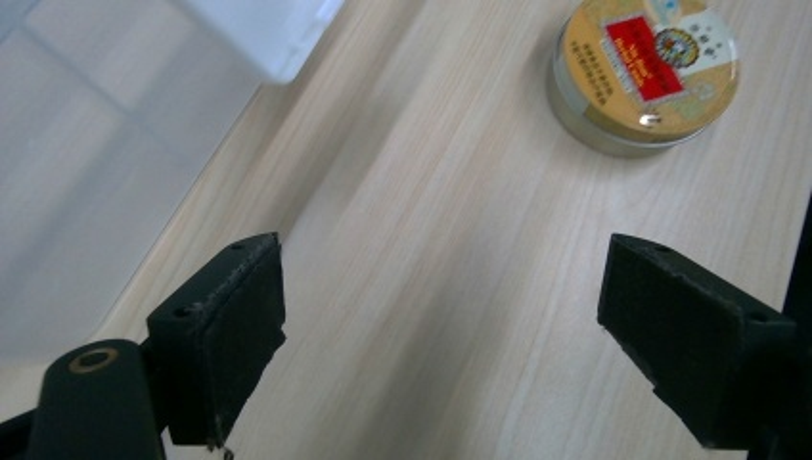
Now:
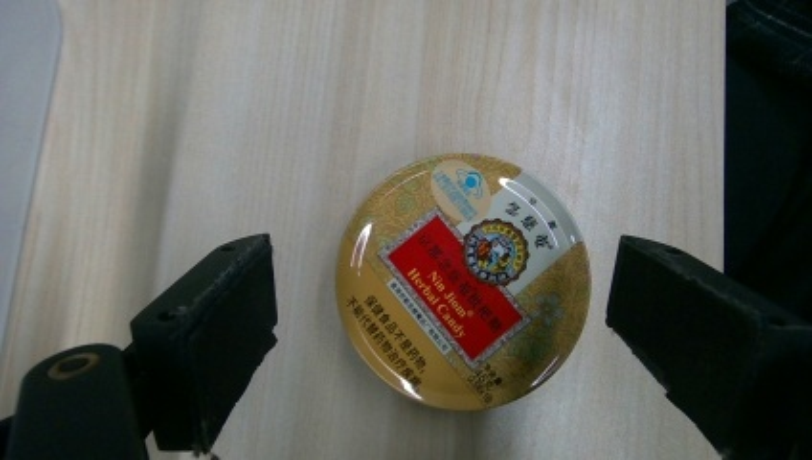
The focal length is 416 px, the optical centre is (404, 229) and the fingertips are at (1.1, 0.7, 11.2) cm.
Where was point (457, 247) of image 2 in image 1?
[651, 37]
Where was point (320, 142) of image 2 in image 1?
out of view
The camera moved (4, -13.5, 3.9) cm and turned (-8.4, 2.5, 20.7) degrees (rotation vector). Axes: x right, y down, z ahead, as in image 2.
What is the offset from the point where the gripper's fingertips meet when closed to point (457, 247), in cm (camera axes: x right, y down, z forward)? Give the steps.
Same point in image 1: (651, 37)
Lens distortion: small
Without the rotation = (651, 37) rotated by (8.4, -2.5, -20.7) degrees = (550, -117)
Disparity in y = -117 - 247 = -364 px
Pixels from centre = -117 - 229 = -346 px
Depth = (focal length * move down - pixels from centre * move ahead) / disparity = (416 * (-13.5) - (-346) * 3.9) / (-364) = (-5616 - (-1349.4)) / (-364) = -4266.6 / (-364) = 11.7 cm
Right of the camera = (x - centre x) * depth / focal length = (457 - 404) * 11.7 / 416 = 1.5 cm
Down from the camera = (y - centre y) * depth / focal length = (247 - 229) * 11.7 / 416 = 0.5 cm
Offset = (right, down, depth) - fingertips = (1.5, 0.5, 11.7) - (1.1, 0.7, 11.2) = (0.4, -0.2, 0.5) cm
Between the fingers? yes
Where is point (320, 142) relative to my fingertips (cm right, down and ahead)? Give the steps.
Same point in image 1: out of view, so can't triangulate
Estimated depth ~ 14.2 cm
Right of the camera = (x - centre x) * depth / focal length = (320 - 404) * 14.2 / 416 = -2.9 cm
Down from the camera = (y - centre y) * depth / focal length = (142 - 229) * 14.2 / 416 = -3.0 cm
Offset = (right, down, depth) - fingertips = (-2.9, -3.0, 14.2) - (1.1, 0.7, 11.2) = (-4.0, -3.7, 3.0) cm
Between the fingers? no
